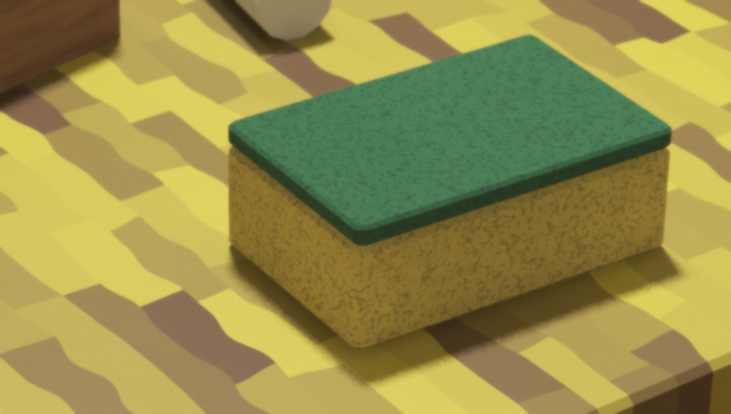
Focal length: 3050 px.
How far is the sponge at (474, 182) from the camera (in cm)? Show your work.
Physical size ≈ 11.6 cm
Edges: (241, 251), (669, 125)
Apparent size = √((669 - 241)² + (251 - 125)²) = 446 px
Distance from the camera = focal length × physical size / apparent size = 3050 × 11.6 / 446 = 79.3 cm
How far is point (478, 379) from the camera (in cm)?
75.4
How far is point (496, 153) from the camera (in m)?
0.777
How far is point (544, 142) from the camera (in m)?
0.782
